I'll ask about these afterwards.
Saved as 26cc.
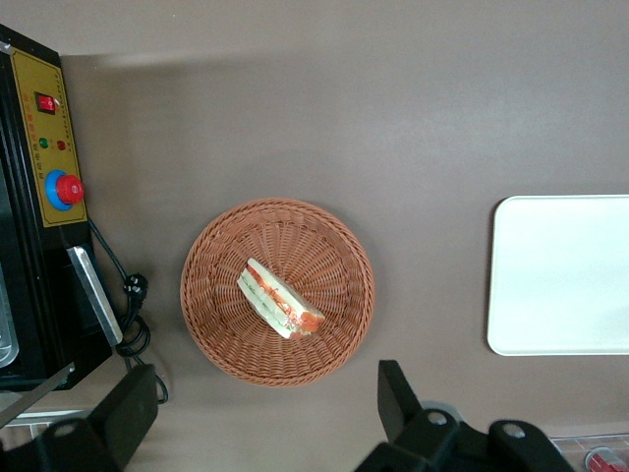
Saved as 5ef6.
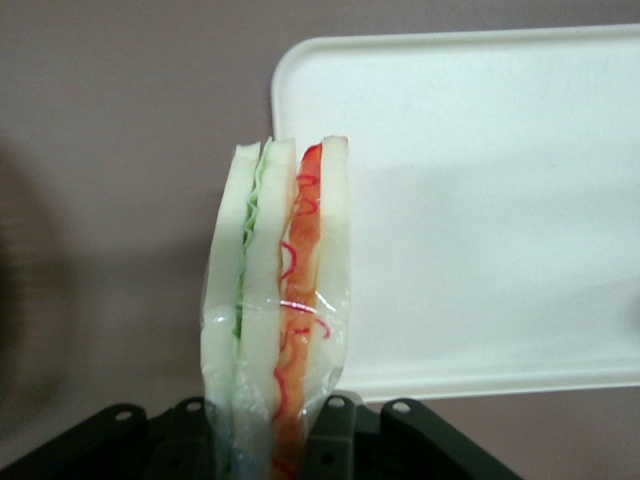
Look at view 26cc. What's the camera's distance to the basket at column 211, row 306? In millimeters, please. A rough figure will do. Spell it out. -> six hundred thirteen millimetres
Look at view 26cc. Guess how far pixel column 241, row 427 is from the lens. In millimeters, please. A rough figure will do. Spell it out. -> six hundred sixty-nine millimetres
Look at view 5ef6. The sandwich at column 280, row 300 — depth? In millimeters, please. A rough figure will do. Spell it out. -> one hundred eight millimetres
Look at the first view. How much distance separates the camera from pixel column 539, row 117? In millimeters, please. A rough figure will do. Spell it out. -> five hundred eighty-three millimetres
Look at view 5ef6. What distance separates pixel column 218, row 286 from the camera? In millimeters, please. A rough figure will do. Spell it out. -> one hundred thirteen millimetres
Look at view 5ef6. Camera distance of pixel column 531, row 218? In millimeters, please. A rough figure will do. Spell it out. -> two hundred eighty-eight millimetres
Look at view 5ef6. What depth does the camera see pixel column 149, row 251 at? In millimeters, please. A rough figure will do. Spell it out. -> two hundred eighty-six millimetres
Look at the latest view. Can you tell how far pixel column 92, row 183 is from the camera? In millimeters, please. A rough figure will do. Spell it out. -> two hundred seventy-five millimetres
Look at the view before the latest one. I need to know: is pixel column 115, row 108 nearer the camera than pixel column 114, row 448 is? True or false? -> false
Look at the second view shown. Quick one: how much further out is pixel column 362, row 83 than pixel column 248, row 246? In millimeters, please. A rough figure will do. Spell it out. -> one hundred forty-eight millimetres
